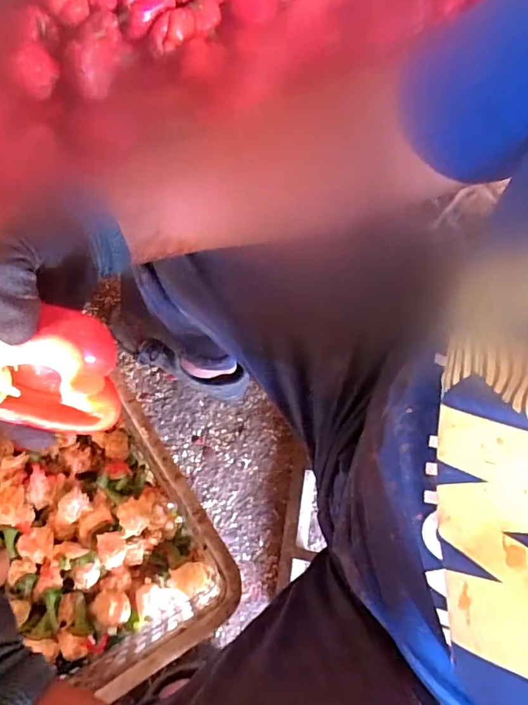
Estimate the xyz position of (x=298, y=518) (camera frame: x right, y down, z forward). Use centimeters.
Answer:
(4.1, 26.2, 79.7)

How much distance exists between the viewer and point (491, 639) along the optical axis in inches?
8.36

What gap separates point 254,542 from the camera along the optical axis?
0.779 meters

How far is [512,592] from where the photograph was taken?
0.695 feet

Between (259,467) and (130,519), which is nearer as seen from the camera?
(130,519)

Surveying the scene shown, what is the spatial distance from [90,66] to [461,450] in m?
0.937

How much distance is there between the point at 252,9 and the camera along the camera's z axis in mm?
1025

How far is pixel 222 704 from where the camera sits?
0.318 m

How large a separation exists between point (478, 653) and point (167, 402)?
2.174 ft

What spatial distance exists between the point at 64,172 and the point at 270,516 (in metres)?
0.861

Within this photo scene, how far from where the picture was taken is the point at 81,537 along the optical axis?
613 millimetres

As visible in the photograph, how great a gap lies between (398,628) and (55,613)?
452 millimetres

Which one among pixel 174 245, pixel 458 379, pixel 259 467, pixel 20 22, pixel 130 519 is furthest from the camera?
pixel 20 22

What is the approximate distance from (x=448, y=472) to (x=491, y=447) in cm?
3.1

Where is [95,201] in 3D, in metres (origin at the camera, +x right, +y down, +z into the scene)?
(-0.430, -0.368, 1.176)

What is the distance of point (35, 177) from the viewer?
3.577 feet

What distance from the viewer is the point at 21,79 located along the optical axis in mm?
847

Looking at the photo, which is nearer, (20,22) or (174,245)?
(174,245)

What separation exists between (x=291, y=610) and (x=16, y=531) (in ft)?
1.239

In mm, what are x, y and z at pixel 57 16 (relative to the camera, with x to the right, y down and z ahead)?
(-393, -619, 876)

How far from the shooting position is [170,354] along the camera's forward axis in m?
0.754

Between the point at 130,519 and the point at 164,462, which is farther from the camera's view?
the point at 130,519

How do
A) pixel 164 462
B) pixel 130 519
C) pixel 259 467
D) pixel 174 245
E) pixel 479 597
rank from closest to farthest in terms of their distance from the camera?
pixel 479 597 < pixel 174 245 < pixel 164 462 < pixel 130 519 < pixel 259 467
